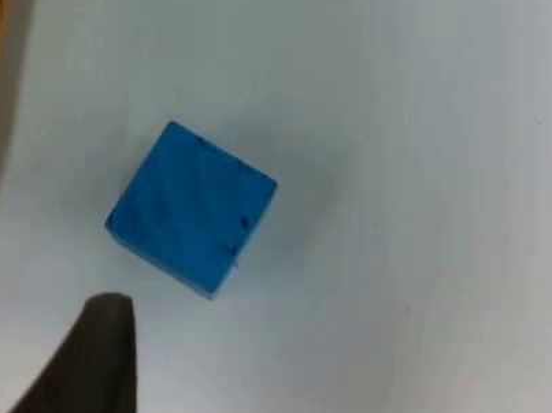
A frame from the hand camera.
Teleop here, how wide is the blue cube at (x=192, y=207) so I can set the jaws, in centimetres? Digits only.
5.0
